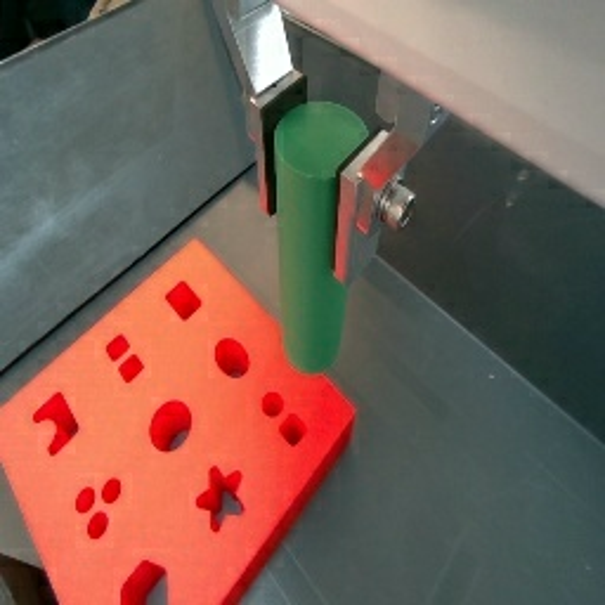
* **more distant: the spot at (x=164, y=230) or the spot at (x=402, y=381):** the spot at (x=164, y=230)
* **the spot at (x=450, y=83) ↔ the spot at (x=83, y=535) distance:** 31.9 centimeters
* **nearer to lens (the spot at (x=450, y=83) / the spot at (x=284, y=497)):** the spot at (x=450, y=83)
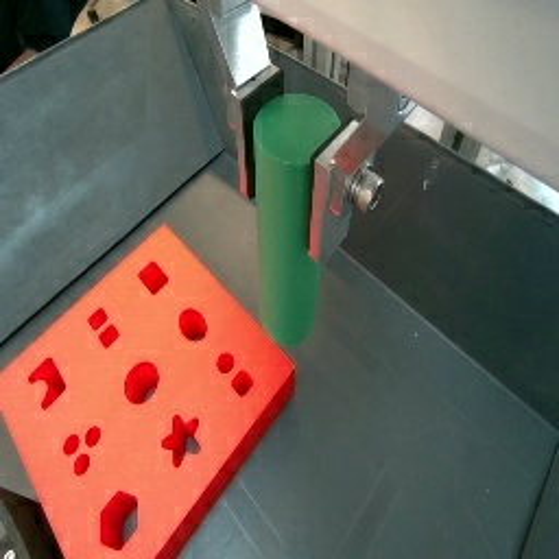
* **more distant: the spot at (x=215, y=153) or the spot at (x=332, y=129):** the spot at (x=215, y=153)
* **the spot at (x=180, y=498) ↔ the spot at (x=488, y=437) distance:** 31.4 centimeters
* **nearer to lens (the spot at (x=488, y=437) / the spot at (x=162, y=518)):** the spot at (x=162, y=518)
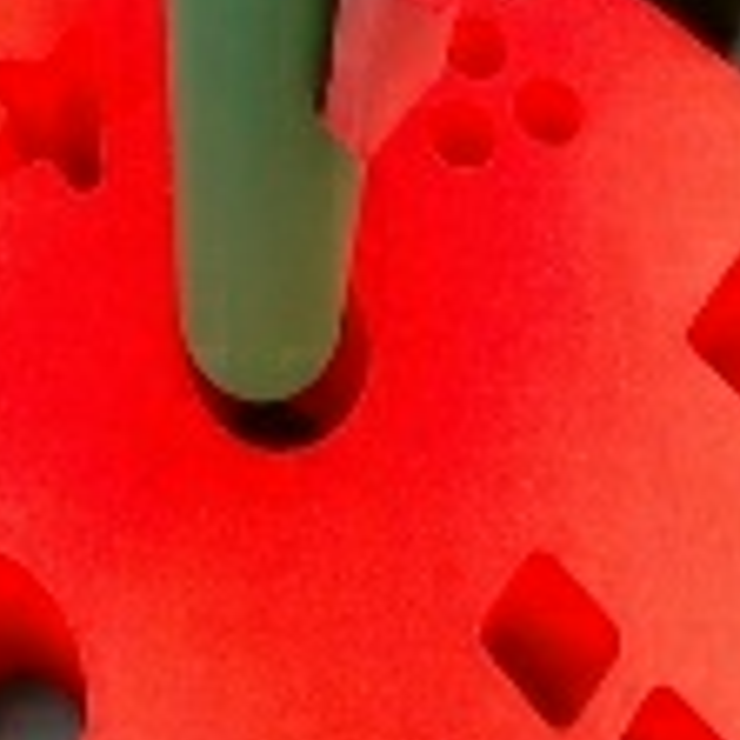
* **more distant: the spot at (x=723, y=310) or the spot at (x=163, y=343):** the spot at (x=723, y=310)
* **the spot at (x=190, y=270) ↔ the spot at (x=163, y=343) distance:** 3.1 centimeters
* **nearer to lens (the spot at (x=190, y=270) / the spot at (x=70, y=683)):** the spot at (x=190, y=270)
